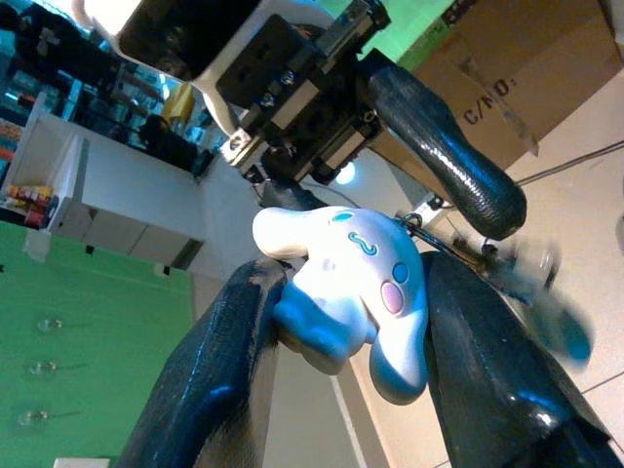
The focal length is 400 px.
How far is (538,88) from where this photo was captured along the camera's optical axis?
900mm

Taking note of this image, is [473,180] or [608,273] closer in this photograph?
[473,180]

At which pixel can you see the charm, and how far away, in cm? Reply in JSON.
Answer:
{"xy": [351, 283], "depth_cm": 8.5}

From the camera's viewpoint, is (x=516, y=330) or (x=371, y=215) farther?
(x=371, y=215)

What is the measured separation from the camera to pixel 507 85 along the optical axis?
0.871 m

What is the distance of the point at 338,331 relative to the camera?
0.267 feet

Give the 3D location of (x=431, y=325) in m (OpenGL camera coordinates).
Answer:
(0.023, -0.018, -0.079)

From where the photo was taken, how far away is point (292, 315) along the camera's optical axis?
3.21 inches

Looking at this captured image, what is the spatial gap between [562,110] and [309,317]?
3.663ft

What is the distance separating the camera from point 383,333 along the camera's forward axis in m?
0.081

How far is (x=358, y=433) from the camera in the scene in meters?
1.044

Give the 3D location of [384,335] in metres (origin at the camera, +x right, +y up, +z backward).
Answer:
(0.014, -0.021, -0.081)

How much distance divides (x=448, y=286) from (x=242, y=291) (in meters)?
0.041

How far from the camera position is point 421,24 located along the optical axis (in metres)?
0.677

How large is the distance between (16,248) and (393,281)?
3.243ft

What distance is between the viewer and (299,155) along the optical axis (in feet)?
0.510

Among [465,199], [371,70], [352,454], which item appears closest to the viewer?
[465,199]

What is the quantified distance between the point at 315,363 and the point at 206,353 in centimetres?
3.5
